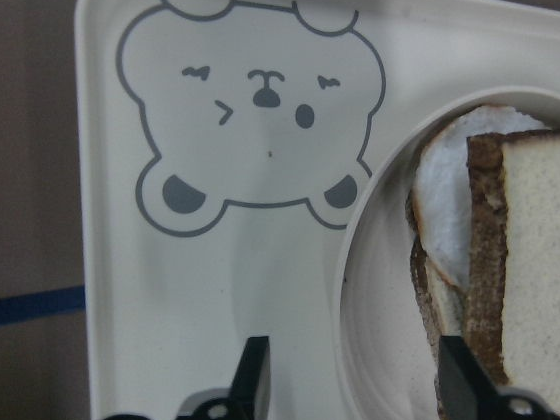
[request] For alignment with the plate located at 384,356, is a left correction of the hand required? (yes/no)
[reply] no
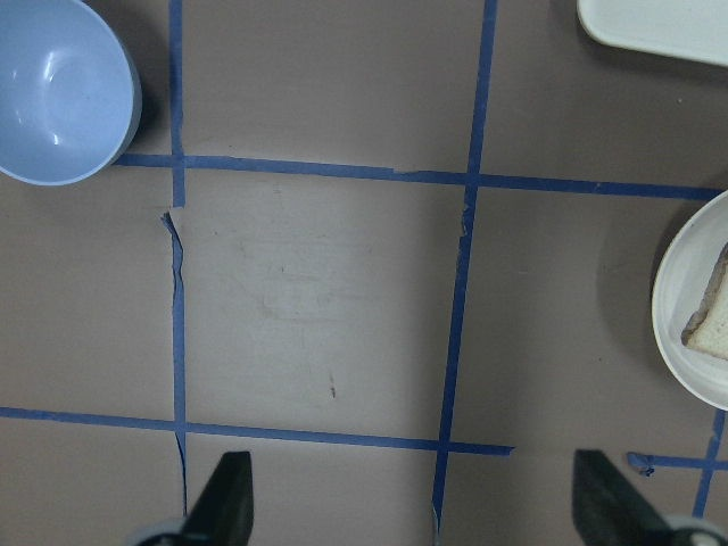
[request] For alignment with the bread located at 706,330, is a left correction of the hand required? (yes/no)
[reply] no
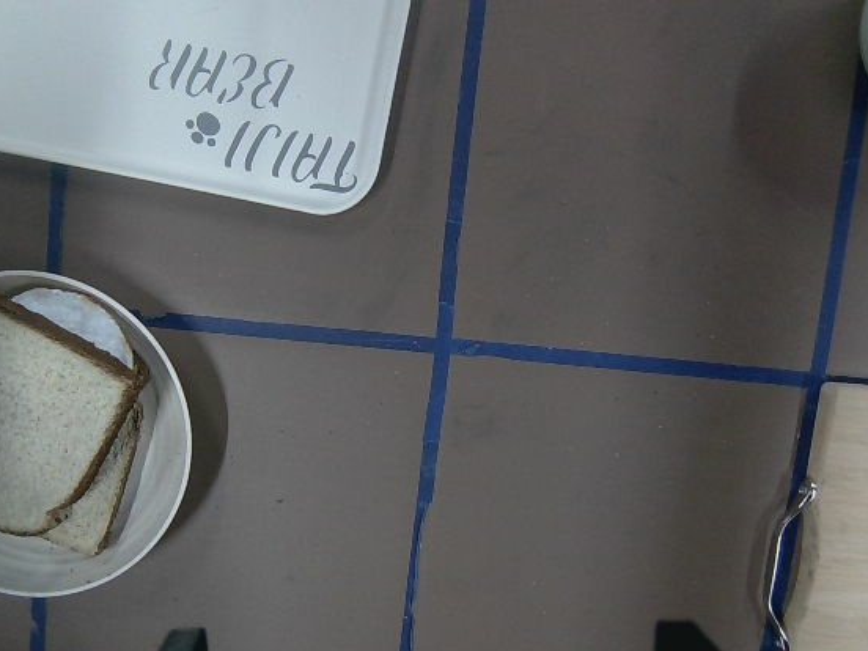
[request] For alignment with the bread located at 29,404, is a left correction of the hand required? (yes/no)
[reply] yes
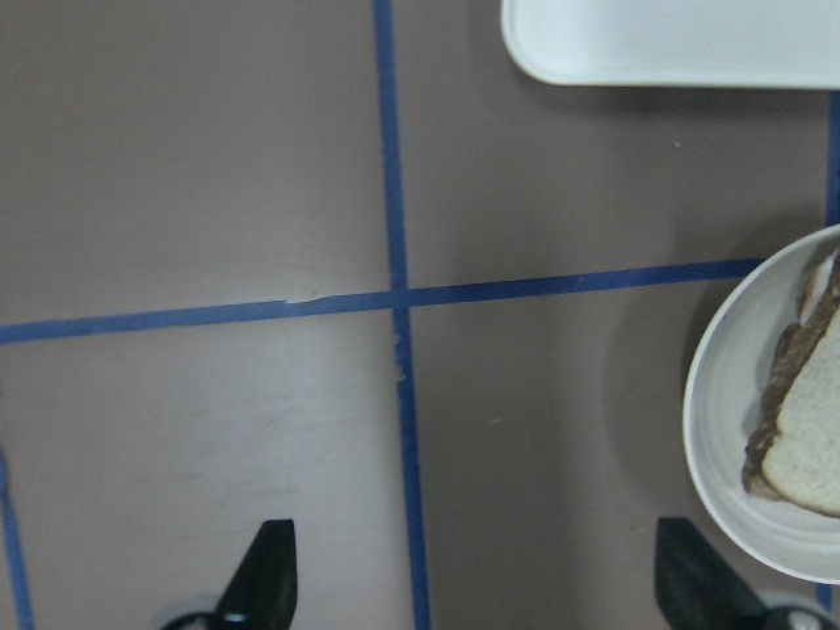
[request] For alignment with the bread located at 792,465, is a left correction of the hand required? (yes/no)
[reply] no
